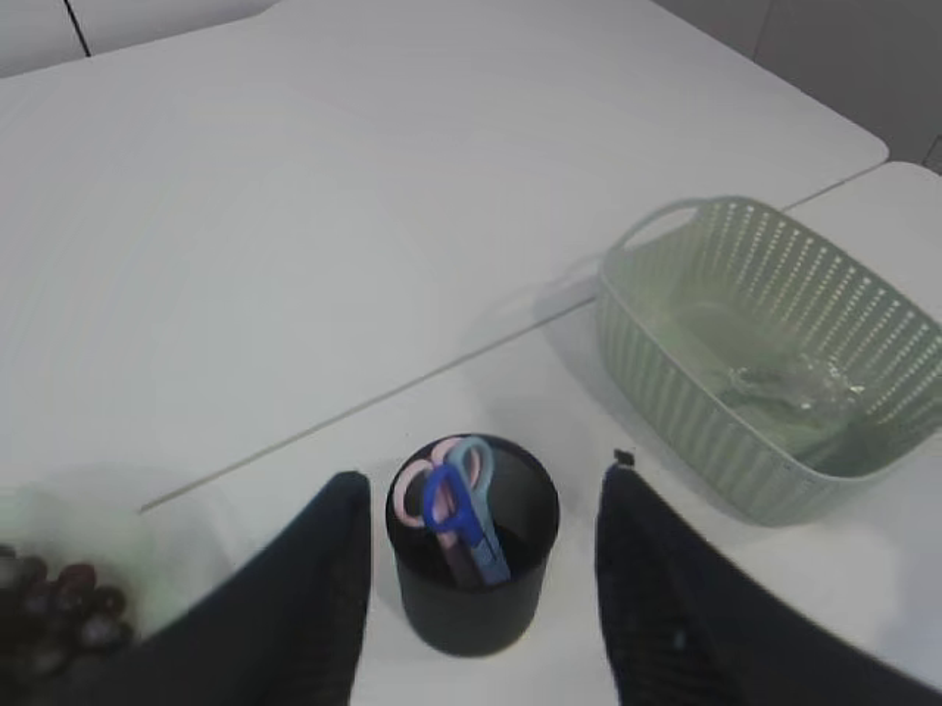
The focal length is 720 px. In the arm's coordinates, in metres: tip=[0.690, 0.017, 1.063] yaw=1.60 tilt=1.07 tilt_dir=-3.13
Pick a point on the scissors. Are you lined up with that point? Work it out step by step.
Scissors: pixel (464, 511)
Where the gripper would land if lowered vertically: below the image
Error right in the image ≈ -0.002 m
Error up in the image ≈ 0.105 m
Image right, in the arm's axes = (cos(yaw), sin(yaw)) = (cos(1.60), sin(1.60)) = (-0.029, 1.000)
Image up, in the arm's axes = (-sin(yaw), cos(yaw)) = (-1.000, -0.029)
Move = error right · image right + error up · image up = -0.002 · (-0.029, 1.000) + 0.105 · (-1.000, -0.029) = (-0.105, -0.005) m
Goal = tip + move = (0.690, 0.017) + (-0.105, -0.005) = (0.585, 0.012) m
Length of the move = √((-0.105)² + (-0.005)²) = 0.105 m
Lined up (within 0.02 m)? 0.105 ≥ 0.02, so no
